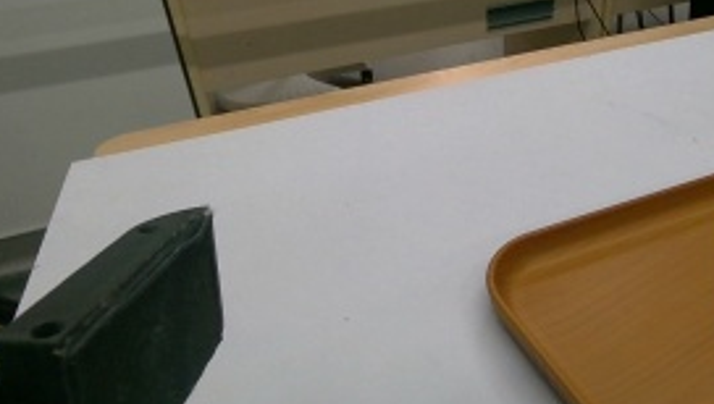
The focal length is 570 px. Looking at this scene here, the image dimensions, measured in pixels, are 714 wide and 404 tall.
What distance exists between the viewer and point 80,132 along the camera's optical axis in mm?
1346

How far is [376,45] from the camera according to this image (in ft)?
4.76

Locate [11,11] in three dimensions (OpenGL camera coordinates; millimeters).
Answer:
(-689, 383, -1208)

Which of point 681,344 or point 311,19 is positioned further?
point 311,19

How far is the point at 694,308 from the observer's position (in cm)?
20.1

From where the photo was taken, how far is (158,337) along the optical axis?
0.258ft

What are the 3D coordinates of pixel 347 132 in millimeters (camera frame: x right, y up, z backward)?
(-5, 47, -389)

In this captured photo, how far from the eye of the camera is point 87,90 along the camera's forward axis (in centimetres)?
130.7

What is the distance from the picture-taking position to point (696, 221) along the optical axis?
24.5 cm

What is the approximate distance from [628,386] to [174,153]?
31.1 cm

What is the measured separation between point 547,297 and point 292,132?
0.23m

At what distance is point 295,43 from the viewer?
4.588ft

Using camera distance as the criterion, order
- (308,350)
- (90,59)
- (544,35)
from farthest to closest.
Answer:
(544,35) > (90,59) > (308,350)

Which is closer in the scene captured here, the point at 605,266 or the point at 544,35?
the point at 605,266

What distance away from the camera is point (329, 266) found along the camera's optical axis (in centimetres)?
26.1

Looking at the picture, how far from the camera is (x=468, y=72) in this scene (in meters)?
0.52

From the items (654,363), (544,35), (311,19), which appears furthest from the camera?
(544,35)

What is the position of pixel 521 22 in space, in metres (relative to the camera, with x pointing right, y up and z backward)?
(0.448, 0.491, -1.511)

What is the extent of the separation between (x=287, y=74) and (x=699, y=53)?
110.8 cm

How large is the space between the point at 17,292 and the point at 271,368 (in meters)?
1.40

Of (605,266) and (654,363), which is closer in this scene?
(654,363)

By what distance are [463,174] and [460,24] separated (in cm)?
125.8

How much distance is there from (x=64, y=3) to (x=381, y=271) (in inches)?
48.18
